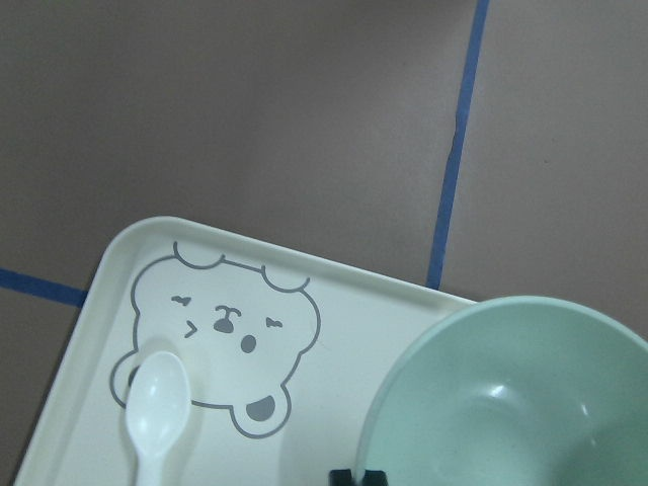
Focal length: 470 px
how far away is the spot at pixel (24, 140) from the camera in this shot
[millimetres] 272 millimetres
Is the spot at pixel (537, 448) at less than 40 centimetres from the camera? Yes
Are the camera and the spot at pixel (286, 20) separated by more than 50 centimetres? No
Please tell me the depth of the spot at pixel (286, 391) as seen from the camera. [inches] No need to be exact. 11 inches
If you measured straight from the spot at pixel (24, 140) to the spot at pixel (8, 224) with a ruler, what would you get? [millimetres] 51 millimetres
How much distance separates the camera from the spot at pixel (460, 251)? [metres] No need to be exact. 0.32 metres
